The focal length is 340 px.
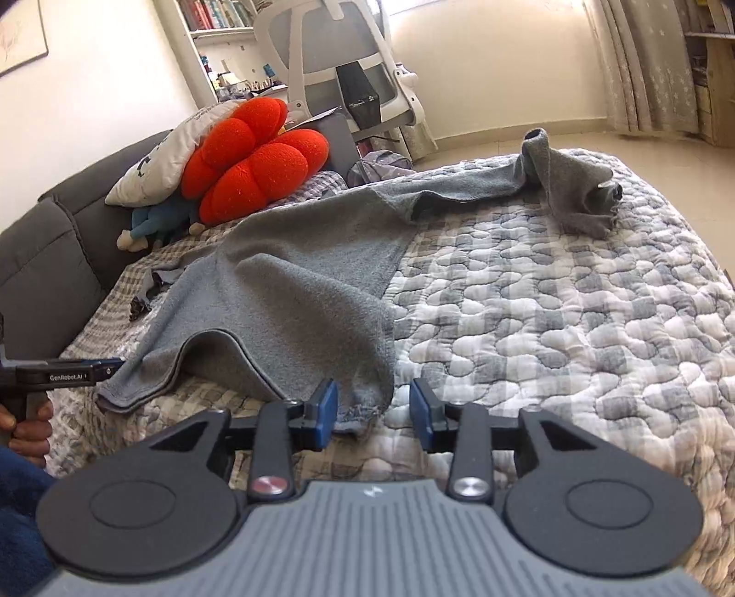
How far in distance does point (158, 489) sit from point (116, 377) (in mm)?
293

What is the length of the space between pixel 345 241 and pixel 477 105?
215.1 cm

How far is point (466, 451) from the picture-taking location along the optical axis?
0.223ft

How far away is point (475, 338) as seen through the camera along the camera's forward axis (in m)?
0.185

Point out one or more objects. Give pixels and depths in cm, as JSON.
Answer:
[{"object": "sleeve", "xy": [574, 193], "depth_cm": 23.3}]

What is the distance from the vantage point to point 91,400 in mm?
303

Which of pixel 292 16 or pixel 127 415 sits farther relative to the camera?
pixel 292 16

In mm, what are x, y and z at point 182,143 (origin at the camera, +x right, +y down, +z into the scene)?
(-469, -401, 689)

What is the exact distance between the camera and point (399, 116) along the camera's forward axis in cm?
115.6

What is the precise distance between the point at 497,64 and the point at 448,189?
209.0 centimetres

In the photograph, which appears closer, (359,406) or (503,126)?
(359,406)

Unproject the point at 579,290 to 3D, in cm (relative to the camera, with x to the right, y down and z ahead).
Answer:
(12.8, -0.8, 18.2)

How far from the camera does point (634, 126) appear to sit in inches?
52.97

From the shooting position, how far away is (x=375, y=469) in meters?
0.140

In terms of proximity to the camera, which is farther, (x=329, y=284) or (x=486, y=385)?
(x=329, y=284)

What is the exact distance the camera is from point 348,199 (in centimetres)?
35.0

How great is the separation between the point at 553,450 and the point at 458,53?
2404 millimetres

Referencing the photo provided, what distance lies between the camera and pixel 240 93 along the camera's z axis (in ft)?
4.508
